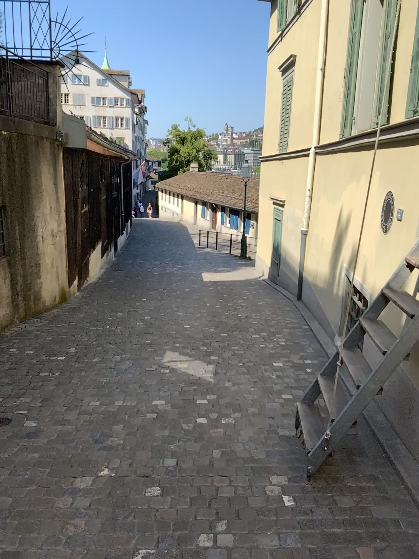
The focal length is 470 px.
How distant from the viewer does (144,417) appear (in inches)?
137

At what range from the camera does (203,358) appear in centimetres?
495

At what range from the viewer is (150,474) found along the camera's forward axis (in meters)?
2.69

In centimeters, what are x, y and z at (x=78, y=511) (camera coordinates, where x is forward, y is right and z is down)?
(234, -66, 117)

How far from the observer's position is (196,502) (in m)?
2.42

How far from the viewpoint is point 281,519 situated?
2.28 meters

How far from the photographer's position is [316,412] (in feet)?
10.2

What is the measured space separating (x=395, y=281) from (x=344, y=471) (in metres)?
1.15

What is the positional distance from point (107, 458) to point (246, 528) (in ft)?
3.40

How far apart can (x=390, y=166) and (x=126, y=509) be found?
10.5 feet

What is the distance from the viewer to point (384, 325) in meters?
3.26

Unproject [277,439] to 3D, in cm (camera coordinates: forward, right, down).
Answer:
(313, 45, 108)

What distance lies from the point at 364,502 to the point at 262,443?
2.63 feet

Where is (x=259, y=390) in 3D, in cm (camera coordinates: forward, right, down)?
(402, 43, 98)

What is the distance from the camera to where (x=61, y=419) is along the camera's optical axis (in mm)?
3434

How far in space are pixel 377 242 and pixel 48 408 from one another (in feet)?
9.79

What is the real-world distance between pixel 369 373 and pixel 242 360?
2466mm

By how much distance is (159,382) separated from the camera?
13.9ft
